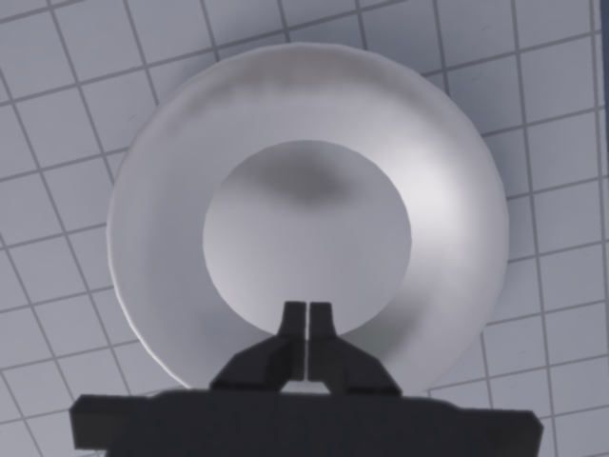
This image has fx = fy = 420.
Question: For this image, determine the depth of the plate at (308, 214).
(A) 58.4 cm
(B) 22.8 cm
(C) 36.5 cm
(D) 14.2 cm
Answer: (B) 22.8 cm

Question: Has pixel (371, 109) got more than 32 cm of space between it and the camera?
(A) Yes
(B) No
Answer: (B) No

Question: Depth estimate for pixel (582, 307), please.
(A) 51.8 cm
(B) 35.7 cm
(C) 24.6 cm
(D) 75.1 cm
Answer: (C) 24.6 cm

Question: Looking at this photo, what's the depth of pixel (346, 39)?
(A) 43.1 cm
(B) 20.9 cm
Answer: (B) 20.9 cm

